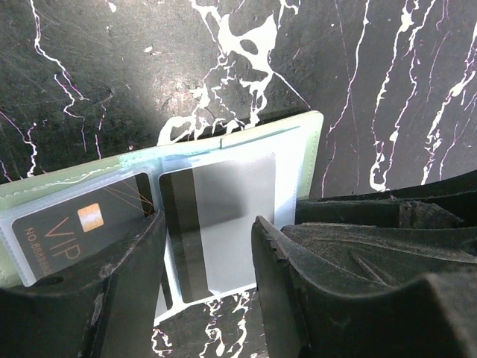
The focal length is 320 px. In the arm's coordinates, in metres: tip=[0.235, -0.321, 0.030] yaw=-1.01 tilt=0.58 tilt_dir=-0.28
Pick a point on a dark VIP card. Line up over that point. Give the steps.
Dark VIP card: pixel (68, 232)
Spot straight below the gripper: (199, 212)
Error right in the image: about -0.058 m
Error up in the image: about 0.007 m (as if seen from straight overhead; perspective puts the point's pixel below the landing spot)
Image right, in the arm's axes = (cos(yaw), sin(yaw)) = (cos(-1.01), sin(-1.01)) = (0.532, -0.847)
Image up, in the arm's axes = (-sin(yaw), cos(yaw)) = (0.847, 0.532)
Move = error right * image right + error up * image up = -0.058 * (0.532, -0.847) + 0.007 * (0.847, 0.532) = (-0.025, 0.053) m
Target = tip + move = (0.235, -0.321) + (-0.025, 0.053) = (0.210, -0.268) m
Length of the move = sqrt((-0.025)^2 + 0.053^2) = 0.059 m
Lined up to begin with (within 0.02 m)? 0.059 >= 0.02, so no
